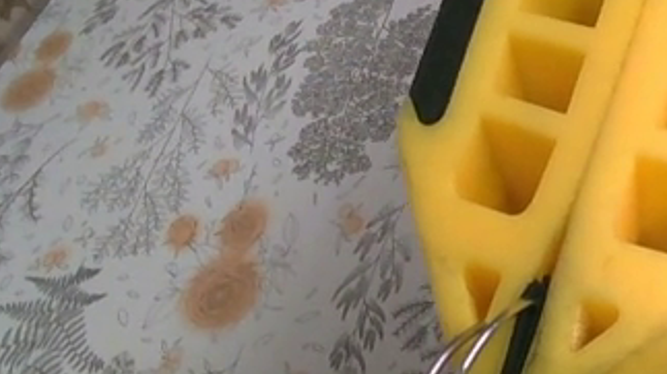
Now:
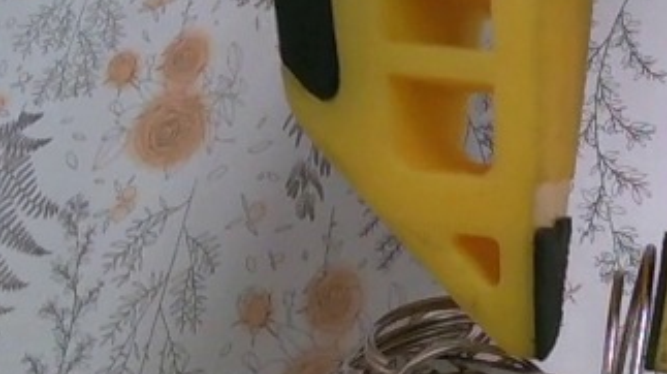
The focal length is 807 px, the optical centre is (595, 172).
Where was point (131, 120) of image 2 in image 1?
[185, 282]
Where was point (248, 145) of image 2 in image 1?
[296, 315]
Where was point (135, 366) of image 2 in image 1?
out of view
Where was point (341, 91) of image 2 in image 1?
moved
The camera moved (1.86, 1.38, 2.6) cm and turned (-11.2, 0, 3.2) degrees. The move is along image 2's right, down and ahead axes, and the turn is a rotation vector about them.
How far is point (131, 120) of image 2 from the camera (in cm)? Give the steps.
In image 1: (185, 282)
Lens distortion: small
Without the rotation = (185, 282) rotated by (11.2, 0, -3.2) degrees = (191, 146)
Parallax in x = 191 - 131 = 60 px
Pixels from centre = 191 - 595 = -404 px
Depth = (focal length × move right - pixels from centre × move ahead) / parallax = (807 × 1.86 - (-404) × 2.6) / 60 = (1501.02 - (-1050.4)) / 60 = 2551.42 / 60 = 42.5 cm
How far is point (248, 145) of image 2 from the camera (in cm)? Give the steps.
In image 1: (296, 315)
Lens distortion: small
Without the rotation = (296, 315) rotated by (11.2, 0, -3.2) degrees = (305, 172)
Parallax in x = 305 - 248 = 57 px
Pixels from centre = 305 - 595 = -290 px
Depth = (focal length × move right - pixels from centre × move ahead) / parallax = (807 × 1.86 - (-290) × 2.6) / 57 = (1501.02 - (-754)) / 57 = 2255.02 / 57 = 39.6 cm
